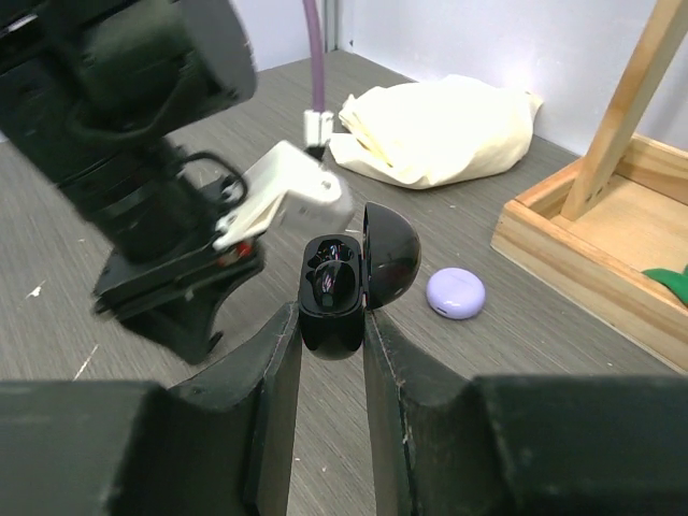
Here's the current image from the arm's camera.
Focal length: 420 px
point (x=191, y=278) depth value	9.3 in.
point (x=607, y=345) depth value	13.2 in.
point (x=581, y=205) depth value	16.8 in.
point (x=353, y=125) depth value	21.0 in.
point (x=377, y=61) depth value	31.2 in.
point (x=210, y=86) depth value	6.4 in.
